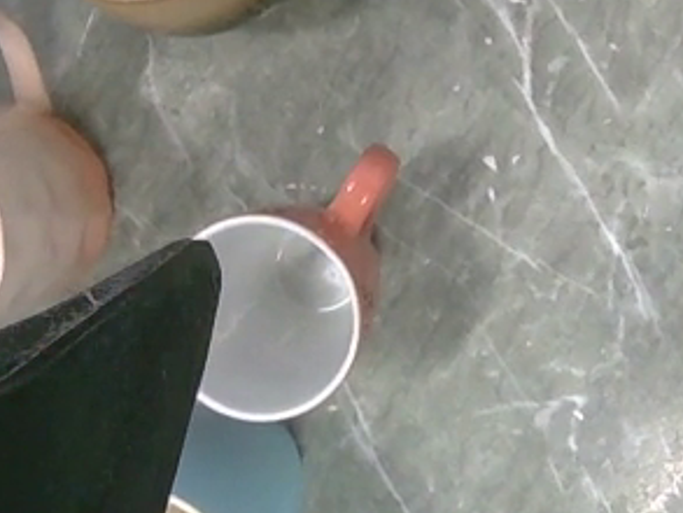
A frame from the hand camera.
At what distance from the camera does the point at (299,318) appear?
0.388 m.

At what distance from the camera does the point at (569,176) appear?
0.361 m.

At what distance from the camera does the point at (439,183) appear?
0.374 m.

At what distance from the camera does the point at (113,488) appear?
0.121 m.

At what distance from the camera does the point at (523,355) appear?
0.381 m.

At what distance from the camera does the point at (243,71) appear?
0.384 m.

